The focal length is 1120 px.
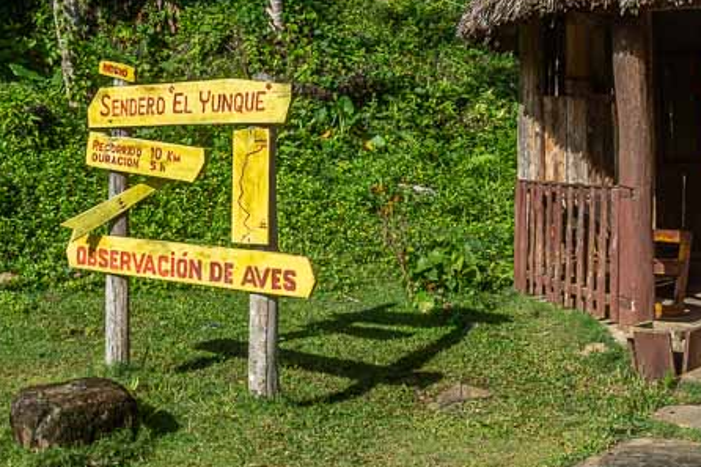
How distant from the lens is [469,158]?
1498 centimetres

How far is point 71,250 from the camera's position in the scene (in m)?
8.14

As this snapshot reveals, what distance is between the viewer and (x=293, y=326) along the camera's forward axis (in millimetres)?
9403

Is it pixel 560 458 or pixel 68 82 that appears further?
pixel 68 82

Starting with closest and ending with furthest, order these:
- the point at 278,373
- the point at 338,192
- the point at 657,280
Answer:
the point at 278,373 < the point at 657,280 < the point at 338,192

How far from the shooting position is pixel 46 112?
46.2 ft

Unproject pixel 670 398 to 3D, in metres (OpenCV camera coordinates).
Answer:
(2.09, 1.08, 7.32)

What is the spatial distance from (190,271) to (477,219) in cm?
606

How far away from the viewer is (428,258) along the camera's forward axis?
10255 mm

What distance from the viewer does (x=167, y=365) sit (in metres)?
8.32

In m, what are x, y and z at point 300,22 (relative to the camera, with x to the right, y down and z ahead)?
(-0.77, -3.26, 17.26)

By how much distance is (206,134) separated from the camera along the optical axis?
48.5 feet

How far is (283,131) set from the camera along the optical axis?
50.6 feet

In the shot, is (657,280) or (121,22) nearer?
(657,280)

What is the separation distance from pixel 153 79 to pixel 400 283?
22.4ft

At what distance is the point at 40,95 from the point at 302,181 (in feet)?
12.6

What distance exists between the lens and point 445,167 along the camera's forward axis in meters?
14.8

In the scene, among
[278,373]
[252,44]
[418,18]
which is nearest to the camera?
[278,373]

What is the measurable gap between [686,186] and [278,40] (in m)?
6.93

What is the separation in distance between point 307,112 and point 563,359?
8.33 m

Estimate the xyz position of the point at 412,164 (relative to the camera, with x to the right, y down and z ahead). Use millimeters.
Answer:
(808, -900, 14544)

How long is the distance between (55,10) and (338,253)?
21.2 ft

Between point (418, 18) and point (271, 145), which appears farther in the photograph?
point (418, 18)
